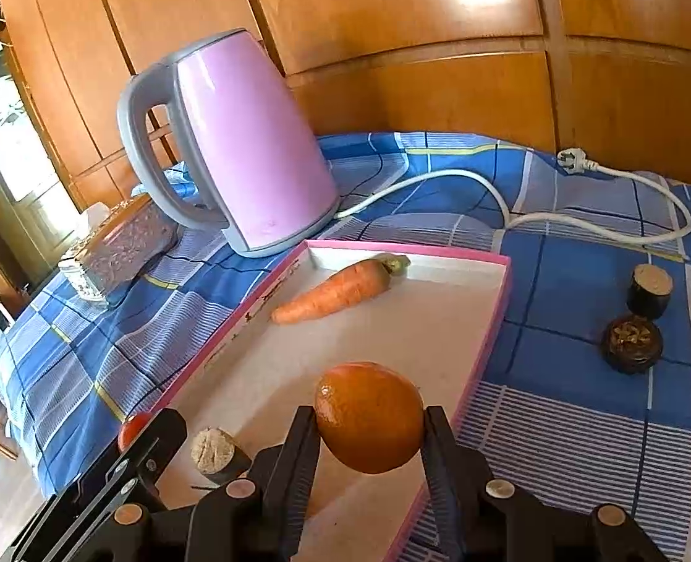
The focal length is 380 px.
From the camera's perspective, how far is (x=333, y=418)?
0.107 metres

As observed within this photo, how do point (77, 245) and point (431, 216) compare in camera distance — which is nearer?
point (431, 216)

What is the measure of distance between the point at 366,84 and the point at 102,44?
0.677 meters

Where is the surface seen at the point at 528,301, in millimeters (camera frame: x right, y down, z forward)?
(133, 13, 253)

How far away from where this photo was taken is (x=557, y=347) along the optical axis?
0.218 meters

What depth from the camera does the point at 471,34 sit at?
0.359 metres

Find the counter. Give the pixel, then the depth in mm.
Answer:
(594, 440), 163 mm

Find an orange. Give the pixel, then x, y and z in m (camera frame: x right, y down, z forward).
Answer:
[369,416], at (0.007, 0.038, 0.103)

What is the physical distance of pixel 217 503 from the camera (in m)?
0.069

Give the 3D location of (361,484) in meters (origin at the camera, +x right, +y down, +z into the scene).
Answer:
(0.008, 0.109, 0.183)

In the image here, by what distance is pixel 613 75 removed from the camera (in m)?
0.299

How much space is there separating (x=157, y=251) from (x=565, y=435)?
0.575 metres

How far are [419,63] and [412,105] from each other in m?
0.061

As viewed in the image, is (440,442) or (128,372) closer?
(440,442)

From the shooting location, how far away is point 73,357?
1.348 ft

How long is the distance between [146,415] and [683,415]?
0.314 metres

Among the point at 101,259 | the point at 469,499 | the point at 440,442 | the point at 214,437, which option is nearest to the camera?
the point at 469,499

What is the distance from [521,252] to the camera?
0.282 metres

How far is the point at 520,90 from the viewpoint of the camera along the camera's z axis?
0.375m
